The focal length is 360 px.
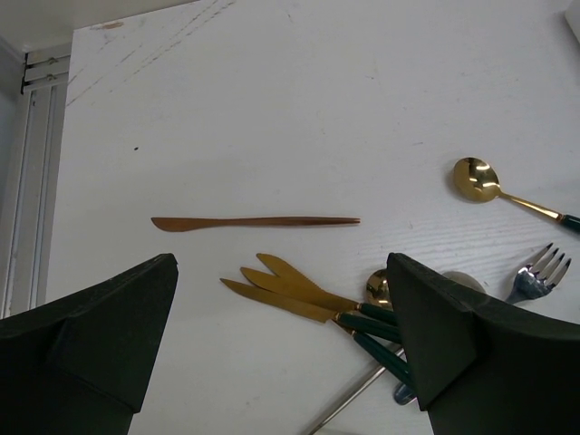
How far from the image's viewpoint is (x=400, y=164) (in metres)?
0.35

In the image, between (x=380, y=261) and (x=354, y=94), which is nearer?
(x=380, y=261)

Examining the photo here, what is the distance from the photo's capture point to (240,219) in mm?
352

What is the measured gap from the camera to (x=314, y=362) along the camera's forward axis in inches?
11.82

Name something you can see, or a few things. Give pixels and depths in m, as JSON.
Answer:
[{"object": "silver fork", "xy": [539, 270], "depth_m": 0.291}, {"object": "gold spoon", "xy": [478, 177], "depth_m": 0.316}, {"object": "copper knife", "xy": [254, 221], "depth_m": 0.349}]

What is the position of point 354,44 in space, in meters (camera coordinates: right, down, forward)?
(0.072, -0.206, 0.408)

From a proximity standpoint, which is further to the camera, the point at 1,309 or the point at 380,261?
the point at 1,309

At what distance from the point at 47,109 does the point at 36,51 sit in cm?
11.3

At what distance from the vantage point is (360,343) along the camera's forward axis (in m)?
0.28

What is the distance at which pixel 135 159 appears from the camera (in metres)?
0.40

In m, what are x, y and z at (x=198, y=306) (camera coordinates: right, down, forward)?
(-0.087, 0.079, 0.330)

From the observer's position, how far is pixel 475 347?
76 millimetres

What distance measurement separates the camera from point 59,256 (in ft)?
1.21

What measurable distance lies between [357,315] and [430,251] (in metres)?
0.09

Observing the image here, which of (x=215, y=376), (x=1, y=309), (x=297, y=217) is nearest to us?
(x=215, y=376)

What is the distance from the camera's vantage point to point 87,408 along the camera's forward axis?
86 mm

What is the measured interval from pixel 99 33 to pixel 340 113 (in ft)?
1.16

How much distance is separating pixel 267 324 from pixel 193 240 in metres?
0.11
